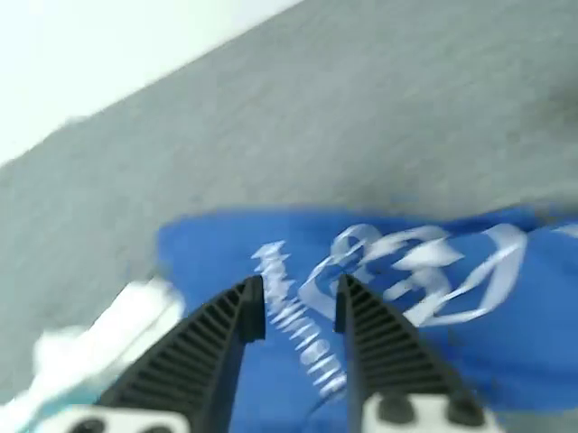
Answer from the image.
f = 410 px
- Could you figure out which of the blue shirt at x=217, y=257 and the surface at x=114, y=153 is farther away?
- The surface at x=114, y=153 sits farther back.
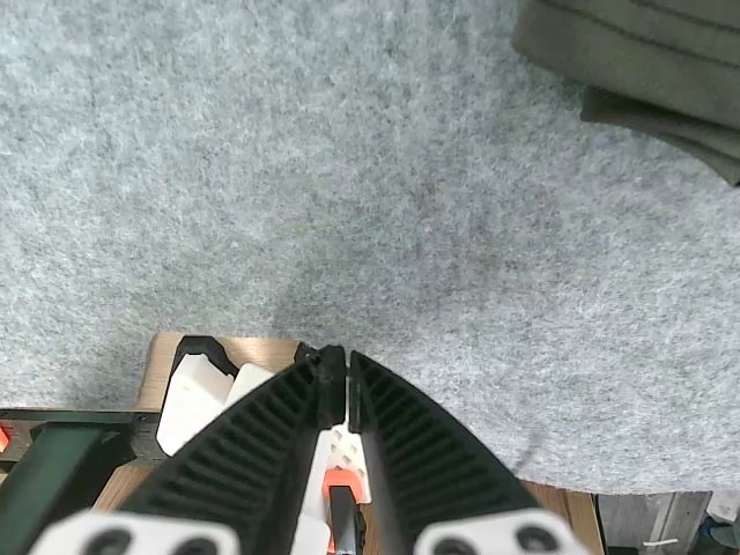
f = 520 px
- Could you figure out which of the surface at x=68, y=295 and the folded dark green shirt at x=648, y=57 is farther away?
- The surface at x=68, y=295 sits farther back.
